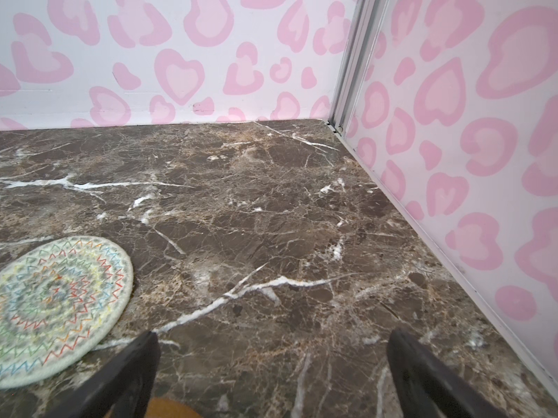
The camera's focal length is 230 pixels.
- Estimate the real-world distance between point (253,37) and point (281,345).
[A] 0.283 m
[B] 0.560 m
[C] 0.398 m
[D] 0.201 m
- C
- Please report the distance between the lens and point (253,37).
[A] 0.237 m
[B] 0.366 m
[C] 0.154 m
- B
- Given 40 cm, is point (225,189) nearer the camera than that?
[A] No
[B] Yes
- B
